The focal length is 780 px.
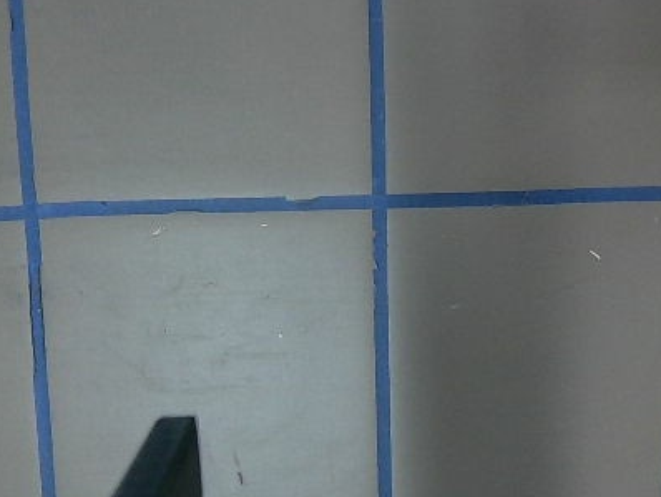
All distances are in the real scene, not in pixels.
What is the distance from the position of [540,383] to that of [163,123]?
0.31 meters

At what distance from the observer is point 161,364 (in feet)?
1.80

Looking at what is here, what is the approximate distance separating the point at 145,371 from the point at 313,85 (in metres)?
0.23

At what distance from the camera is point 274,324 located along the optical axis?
54.1 cm

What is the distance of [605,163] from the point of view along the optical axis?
51.3 cm

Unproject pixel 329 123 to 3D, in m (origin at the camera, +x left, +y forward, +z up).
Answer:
(0.000, 0.523, 0.084)

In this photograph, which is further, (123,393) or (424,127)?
(123,393)

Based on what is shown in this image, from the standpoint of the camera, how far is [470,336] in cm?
53.2

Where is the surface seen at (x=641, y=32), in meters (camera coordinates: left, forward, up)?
(-0.206, 0.502, 0.143)

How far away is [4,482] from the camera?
56.6 centimetres

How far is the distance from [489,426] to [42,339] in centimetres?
31.6

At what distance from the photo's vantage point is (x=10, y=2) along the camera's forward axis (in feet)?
1.73

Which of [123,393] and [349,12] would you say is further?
[123,393]

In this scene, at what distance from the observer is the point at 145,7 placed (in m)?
0.52

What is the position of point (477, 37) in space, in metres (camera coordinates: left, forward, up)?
(-0.097, 0.510, 0.140)

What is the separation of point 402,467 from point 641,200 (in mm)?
248

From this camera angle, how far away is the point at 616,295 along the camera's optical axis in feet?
1.72

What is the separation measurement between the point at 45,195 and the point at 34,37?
105mm

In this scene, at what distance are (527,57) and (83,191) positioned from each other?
312mm

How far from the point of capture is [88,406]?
21.88 inches
